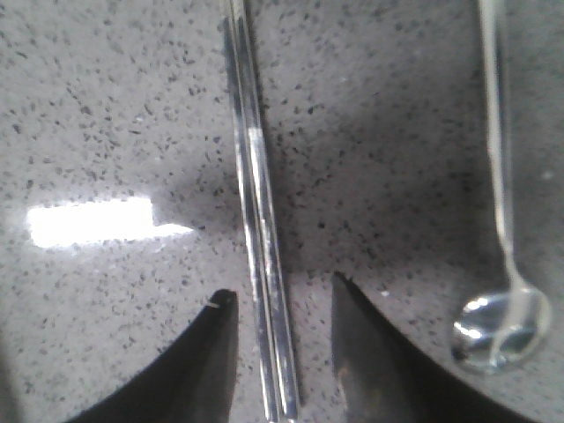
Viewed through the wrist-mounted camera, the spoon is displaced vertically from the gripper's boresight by 3 centimetres down.
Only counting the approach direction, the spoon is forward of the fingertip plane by 4 centimetres.
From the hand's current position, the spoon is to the right.
